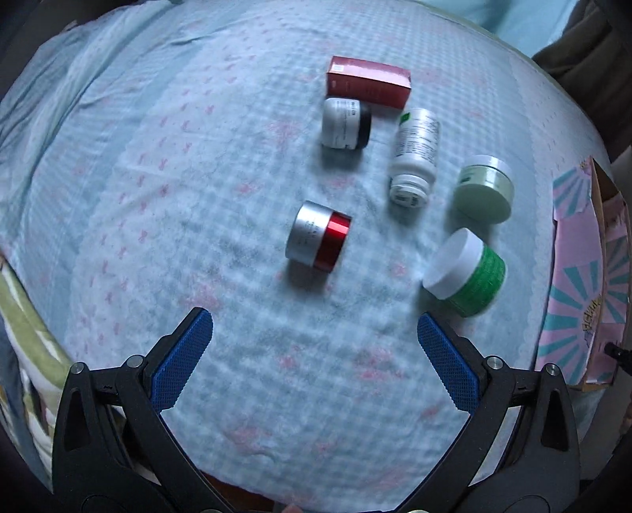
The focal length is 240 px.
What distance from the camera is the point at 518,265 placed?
0.765 feet

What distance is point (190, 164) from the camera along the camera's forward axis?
25.9 centimetres

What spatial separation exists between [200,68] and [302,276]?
1.253 feet

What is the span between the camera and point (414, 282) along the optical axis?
23.2 cm

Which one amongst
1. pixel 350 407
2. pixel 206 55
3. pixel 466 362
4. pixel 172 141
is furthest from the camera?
pixel 206 55

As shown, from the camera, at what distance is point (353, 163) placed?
0.260 meters

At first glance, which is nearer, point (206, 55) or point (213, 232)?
point (213, 232)

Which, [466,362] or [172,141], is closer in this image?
[466,362]

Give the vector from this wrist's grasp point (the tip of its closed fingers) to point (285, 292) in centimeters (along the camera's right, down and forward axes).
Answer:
(-2.9, 1.3, 9.8)

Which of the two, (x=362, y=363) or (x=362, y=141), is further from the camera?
(x=362, y=141)

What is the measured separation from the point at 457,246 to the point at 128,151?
0.438 m

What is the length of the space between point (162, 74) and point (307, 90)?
29.5cm

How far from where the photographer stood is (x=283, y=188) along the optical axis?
0.253 metres

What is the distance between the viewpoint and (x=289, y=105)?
277 mm

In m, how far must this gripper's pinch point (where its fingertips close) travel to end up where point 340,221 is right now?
0.086

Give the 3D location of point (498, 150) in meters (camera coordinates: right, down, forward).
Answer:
(0.273, -0.138, 0.266)

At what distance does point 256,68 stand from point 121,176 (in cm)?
25.8

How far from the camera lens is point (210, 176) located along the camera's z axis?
25.6 centimetres

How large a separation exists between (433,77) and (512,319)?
0.376m

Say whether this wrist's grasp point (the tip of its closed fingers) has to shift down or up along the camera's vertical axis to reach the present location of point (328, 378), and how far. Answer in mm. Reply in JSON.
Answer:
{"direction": "down", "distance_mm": 96}

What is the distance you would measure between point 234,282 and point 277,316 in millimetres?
54

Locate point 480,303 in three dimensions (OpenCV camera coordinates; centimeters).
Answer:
(14.4, 5.3, 17.3)

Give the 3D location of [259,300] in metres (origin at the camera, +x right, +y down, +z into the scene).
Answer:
(-0.054, 0.056, 0.226)

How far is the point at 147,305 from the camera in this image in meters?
0.222

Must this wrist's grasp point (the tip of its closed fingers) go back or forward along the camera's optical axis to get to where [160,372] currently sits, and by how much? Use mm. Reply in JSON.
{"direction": "back", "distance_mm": 69}

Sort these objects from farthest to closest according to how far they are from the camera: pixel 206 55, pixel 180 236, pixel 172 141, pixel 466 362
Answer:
pixel 206 55 → pixel 172 141 → pixel 180 236 → pixel 466 362

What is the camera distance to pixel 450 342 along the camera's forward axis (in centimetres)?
8.0
